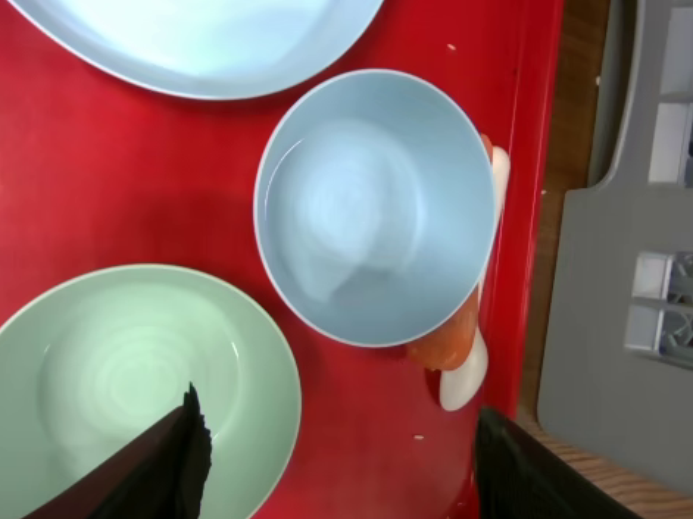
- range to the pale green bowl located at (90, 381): 20.7 centimetres
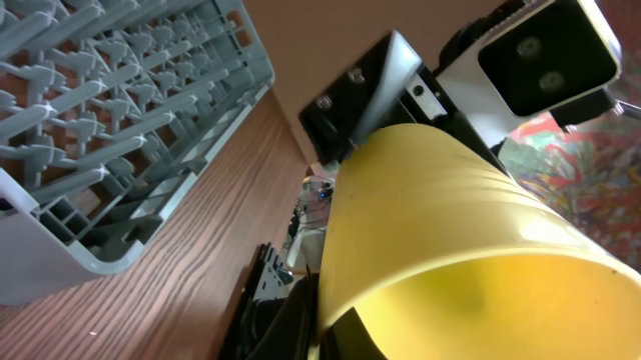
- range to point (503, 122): 16.6 centimetres
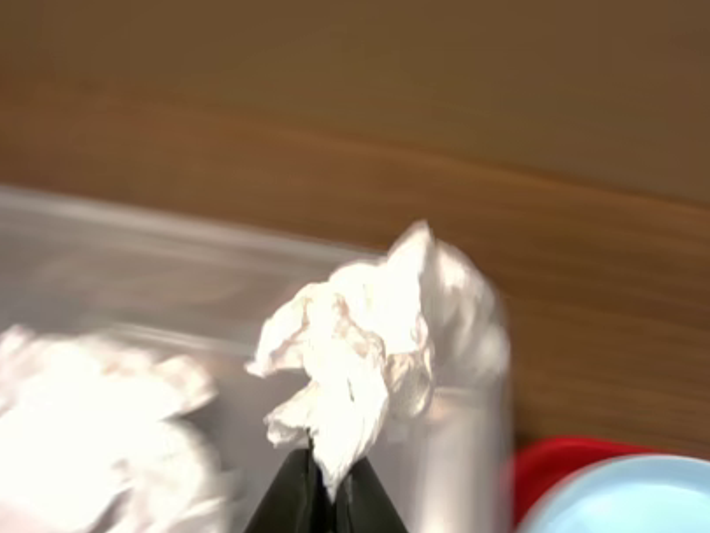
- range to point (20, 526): 24.6 centimetres
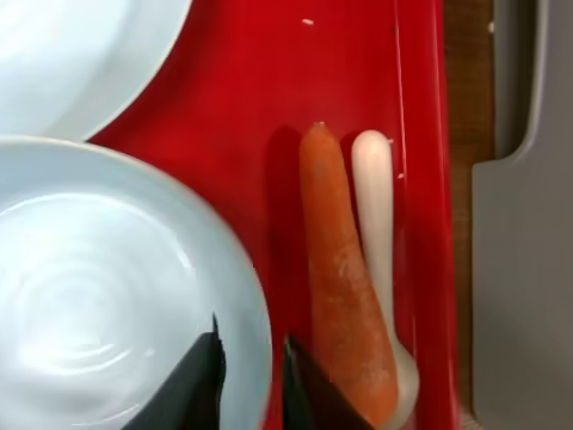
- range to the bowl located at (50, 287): 12.0 centimetres
